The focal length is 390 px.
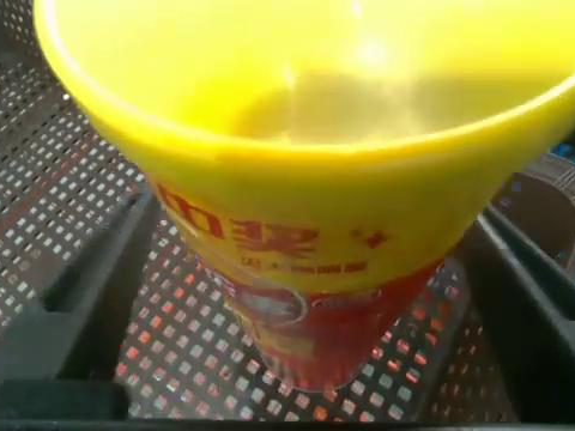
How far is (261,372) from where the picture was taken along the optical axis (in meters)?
0.224

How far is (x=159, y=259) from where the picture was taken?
0.261 metres

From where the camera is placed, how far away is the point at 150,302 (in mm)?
247

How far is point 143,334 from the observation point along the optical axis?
23.7 centimetres

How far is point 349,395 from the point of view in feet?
0.715
